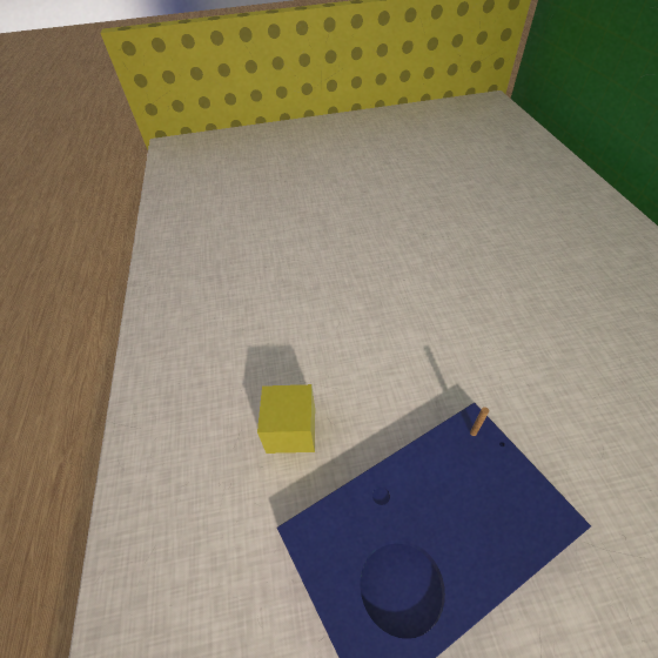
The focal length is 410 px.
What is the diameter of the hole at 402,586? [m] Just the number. 0.054
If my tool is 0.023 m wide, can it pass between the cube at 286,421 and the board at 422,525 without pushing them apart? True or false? True.
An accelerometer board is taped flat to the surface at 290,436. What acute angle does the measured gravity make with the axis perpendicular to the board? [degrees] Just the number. 88
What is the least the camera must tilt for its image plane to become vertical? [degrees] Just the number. 51
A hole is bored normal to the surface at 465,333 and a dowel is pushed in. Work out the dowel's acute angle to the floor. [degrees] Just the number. 90
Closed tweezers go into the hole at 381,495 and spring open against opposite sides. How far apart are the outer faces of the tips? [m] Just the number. 0.013
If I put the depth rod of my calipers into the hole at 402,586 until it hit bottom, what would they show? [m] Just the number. 0.011
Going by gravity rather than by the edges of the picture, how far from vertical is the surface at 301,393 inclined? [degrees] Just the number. 90
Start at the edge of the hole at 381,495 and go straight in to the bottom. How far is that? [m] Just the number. 0.003
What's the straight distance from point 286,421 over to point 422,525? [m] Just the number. 0.121
